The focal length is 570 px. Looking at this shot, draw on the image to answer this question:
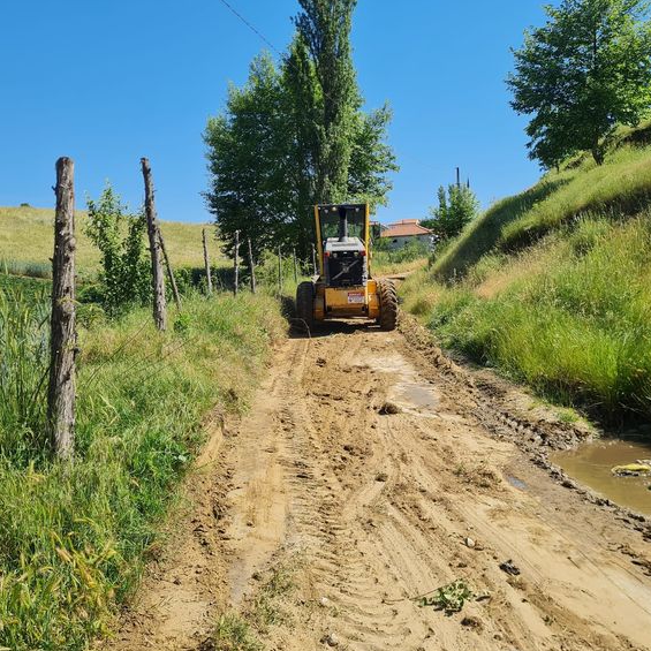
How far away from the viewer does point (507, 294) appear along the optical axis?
1144 cm

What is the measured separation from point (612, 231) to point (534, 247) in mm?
3320

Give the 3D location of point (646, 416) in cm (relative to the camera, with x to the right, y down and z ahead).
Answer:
(342, 97, 612)

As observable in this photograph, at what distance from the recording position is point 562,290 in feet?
31.3

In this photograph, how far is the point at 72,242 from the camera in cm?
387

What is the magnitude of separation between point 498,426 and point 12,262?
35.5 metres

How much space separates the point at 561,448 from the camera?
585 cm

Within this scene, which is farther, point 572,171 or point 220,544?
point 572,171

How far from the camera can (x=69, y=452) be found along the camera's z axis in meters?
3.85

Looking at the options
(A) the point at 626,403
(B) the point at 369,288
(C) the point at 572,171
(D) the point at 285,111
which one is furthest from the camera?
(D) the point at 285,111

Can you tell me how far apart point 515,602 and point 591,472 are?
237 centimetres

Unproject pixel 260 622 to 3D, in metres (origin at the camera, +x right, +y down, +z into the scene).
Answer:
(-0.35, 1.62, 3.14)

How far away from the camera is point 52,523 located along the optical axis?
3197mm

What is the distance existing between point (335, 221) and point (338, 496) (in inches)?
424

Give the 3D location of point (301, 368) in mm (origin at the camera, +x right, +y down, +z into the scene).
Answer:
(-419, 737, 9946)

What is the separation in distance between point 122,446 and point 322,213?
11.1m

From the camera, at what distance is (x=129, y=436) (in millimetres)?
4410

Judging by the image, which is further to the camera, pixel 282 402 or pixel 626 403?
pixel 282 402

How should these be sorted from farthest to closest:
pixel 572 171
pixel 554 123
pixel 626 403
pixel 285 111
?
pixel 285 111
pixel 572 171
pixel 554 123
pixel 626 403

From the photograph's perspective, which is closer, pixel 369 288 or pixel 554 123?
pixel 369 288

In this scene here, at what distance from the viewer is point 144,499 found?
3.93m

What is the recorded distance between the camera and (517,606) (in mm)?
3276

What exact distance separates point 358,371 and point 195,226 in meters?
67.6
